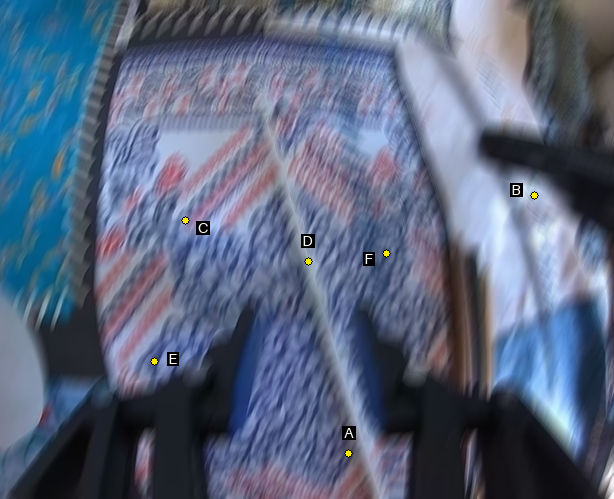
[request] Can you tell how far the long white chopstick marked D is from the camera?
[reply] 136 mm.
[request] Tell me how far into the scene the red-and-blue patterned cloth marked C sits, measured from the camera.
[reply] 126 mm.
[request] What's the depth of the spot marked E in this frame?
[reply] 114 mm.
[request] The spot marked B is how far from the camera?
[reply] 184 mm.
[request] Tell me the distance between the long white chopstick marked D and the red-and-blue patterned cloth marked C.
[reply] 56 mm.
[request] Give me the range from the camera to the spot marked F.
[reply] 145 mm.
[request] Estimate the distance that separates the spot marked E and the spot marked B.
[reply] 254 mm.
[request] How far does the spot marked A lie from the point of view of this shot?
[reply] 126 mm.
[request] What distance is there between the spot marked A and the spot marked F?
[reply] 99 mm.
